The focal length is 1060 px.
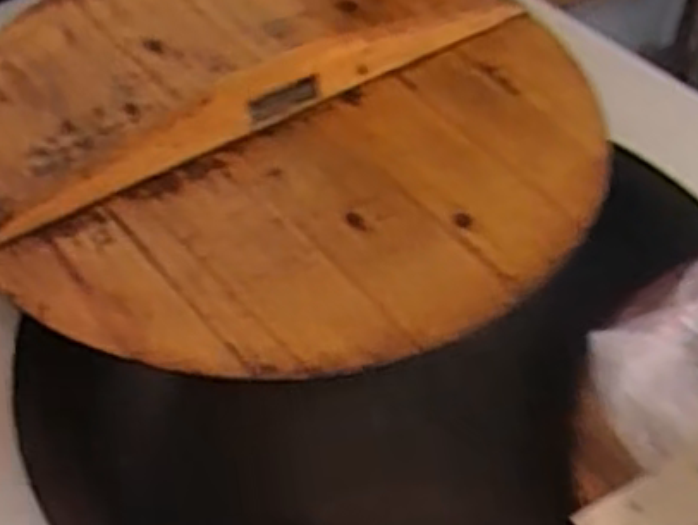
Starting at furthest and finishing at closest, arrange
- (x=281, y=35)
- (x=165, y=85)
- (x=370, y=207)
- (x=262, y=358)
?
(x=281, y=35) → (x=165, y=85) → (x=370, y=207) → (x=262, y=358)

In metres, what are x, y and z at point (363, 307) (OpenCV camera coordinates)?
(0.010, 0.031, 0.734)

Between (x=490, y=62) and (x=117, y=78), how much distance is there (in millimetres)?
329

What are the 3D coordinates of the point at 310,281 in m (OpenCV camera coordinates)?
(-0.028, 0.014, 0.767)

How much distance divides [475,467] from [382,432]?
83 millimetres

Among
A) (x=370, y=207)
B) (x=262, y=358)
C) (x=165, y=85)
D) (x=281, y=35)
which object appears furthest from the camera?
(x=281, y=35)

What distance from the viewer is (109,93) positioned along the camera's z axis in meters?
0.893

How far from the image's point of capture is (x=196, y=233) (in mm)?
797

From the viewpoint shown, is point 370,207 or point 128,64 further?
point 128,64

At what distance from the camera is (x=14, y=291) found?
76.4 cm

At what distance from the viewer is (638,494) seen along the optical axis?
652 millimetres

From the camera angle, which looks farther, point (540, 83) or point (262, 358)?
point (540, 83)

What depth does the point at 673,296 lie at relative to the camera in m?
0.749

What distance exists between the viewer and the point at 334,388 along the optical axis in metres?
0.864

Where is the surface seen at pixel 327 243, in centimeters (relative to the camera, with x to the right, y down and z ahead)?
(-1.6, -1.4, 79.7)

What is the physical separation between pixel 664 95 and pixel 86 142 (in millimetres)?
510

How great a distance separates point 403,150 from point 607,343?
0.241 meters

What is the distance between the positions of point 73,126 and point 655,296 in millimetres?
494

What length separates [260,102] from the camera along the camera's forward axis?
868mm

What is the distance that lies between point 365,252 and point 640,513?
0.274 m

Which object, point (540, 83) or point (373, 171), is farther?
point (540, 83)

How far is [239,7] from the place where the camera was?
978mm

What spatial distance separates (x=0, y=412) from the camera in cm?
72.3
